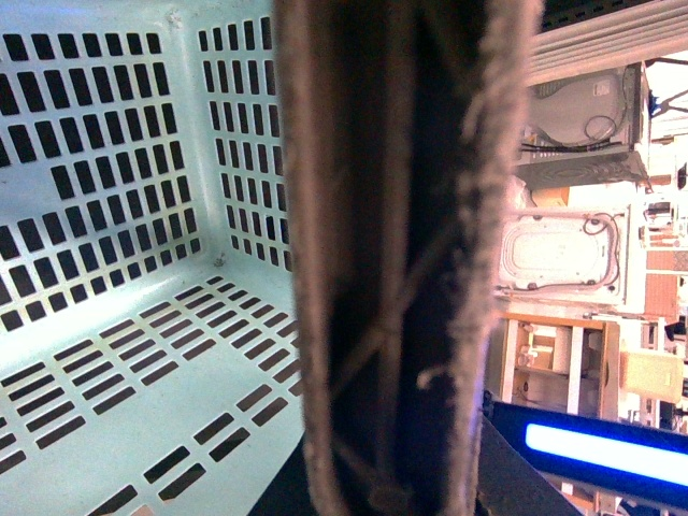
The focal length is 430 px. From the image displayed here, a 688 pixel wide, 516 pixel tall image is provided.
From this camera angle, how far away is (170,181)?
0.319m

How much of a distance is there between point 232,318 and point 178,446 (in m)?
0.109

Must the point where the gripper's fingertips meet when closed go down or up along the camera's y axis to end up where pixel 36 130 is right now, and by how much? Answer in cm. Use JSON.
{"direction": "up", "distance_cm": 9.9}

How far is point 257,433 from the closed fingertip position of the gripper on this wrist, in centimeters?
16.6

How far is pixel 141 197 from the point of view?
1.008ft

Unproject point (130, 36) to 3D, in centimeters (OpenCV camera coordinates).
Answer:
(-13.4, -14.3, 26.9)

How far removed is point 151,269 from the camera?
330 mm

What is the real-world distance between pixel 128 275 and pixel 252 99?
15.9cm

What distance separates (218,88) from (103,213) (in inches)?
4.57

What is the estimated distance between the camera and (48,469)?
8.50 inches

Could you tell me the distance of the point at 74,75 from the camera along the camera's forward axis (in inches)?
10.03

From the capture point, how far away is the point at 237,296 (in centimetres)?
34.3

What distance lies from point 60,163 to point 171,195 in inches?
2.97

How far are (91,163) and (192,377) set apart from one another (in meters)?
0.153

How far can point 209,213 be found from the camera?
1.136 feet

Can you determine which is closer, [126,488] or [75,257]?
[126,488]

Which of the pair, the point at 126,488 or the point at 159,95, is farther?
the point at 159,95

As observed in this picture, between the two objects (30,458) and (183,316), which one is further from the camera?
(183,316)

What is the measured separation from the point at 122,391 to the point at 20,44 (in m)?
0.205

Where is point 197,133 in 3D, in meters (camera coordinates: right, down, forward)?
(-0.108, -0.095, 0.316)

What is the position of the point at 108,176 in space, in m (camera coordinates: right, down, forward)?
(-0.158, -0.058, 0.287)

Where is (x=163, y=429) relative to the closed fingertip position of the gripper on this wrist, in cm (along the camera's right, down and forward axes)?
(-10.9, 7.2, 13.7)

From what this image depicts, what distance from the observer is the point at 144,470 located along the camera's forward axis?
219mm

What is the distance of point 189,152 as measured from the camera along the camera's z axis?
12.61 inches
